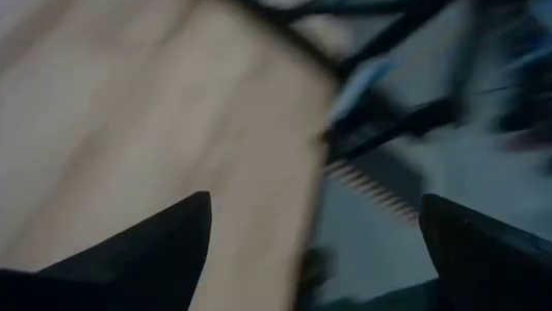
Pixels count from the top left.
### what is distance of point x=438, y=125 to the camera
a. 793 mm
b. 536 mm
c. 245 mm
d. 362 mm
a

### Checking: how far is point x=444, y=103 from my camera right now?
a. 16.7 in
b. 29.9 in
b

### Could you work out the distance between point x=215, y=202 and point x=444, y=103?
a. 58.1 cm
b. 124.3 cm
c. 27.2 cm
a

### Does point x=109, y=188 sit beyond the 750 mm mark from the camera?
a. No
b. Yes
a

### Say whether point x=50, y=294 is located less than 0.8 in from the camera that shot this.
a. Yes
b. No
b

